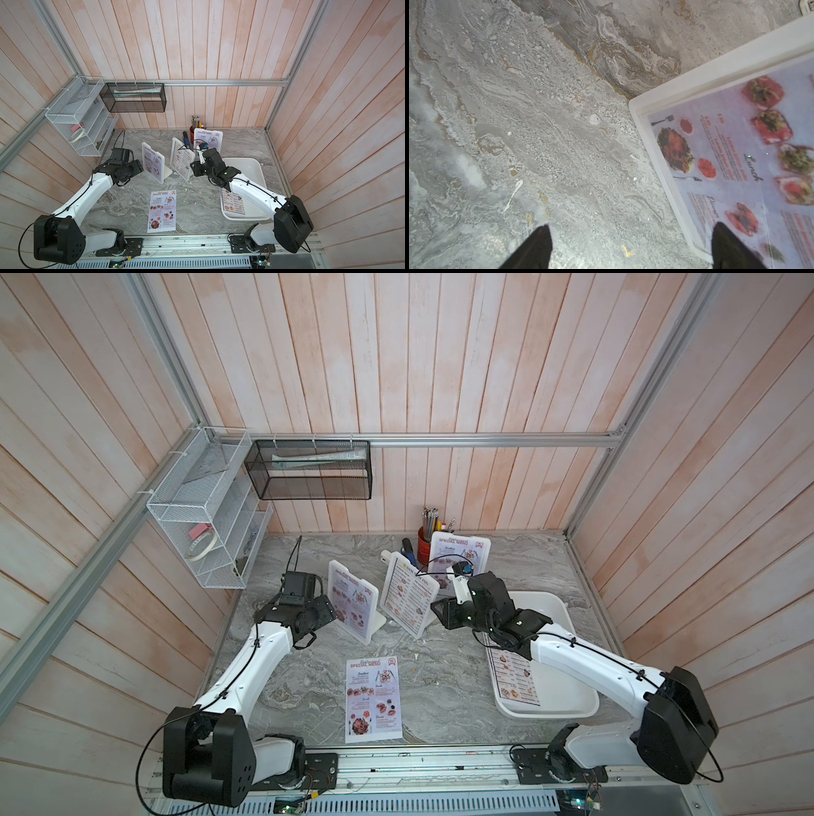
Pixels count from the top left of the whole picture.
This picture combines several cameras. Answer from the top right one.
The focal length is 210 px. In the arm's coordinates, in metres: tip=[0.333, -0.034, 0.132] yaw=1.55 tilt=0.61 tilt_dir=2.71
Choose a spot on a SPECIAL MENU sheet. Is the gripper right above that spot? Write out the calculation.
SPECIAL MENU sheet: pixel (811, 155)
Spot straight below the gripper: (598, 177)
Gap right in the picture ≈ 0.082 m
Gap up in the picture ≈ 0.031 m
Picture right, in the arm's axes = (cos(yaw), sin(yaw)) = (cos(1.55), sin(1.55)) = (0.021, 1.000)
Picture up, in the arm's axes = (-sin(yaw), cos(yaw)) = (-1.000, 0.021)
Move = gap right × picture right + gap up × picture up = 0.082 × (0.021, 1.000) + 0.031 × (-1.000, 0.021) = (-0.029, 0.083) m
Goal = tip + move = (0.333, -0.034) + (-0.029, 0.083) = (0.304, 0.049) m
Length of the move = √((-0.029)² + 0.083²) = 0.088 m
Lined up (within 0.02 m)? 0.088 ≥ 0.02, so no
